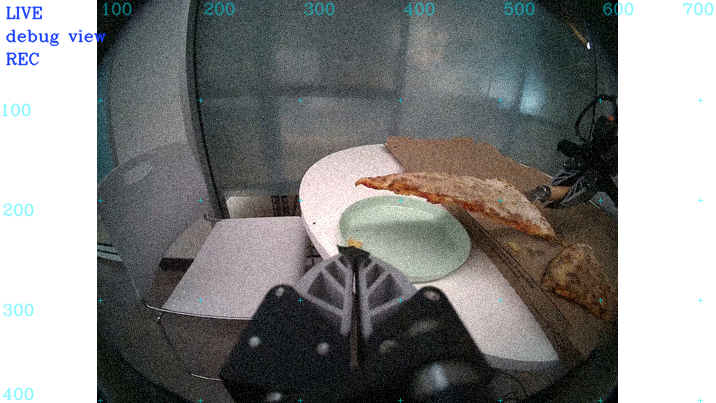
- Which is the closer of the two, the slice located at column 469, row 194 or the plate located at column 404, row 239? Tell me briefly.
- The slice, it seems.
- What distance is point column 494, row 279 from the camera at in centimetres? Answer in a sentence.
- I'd say 22.5 centimeters.
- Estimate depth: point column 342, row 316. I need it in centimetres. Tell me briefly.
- Around 7.0 centimeters.
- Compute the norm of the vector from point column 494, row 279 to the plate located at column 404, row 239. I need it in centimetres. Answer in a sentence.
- I'd say 12.5 centimeters.
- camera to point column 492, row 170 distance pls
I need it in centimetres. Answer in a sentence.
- The camera is 60.7 centimeters from point column 492, row 170.
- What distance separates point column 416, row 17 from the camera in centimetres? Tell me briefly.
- About 70.5 centimeters.
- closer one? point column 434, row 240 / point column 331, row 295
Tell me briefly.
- Point column 331, row 295, I think.
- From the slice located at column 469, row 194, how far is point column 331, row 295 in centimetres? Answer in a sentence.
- I'd say 17.3 centimeters.
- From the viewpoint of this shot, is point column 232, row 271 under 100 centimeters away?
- Yes.
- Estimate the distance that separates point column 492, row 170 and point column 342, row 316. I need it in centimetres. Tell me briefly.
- About 71.5 centimeters, straight-line.
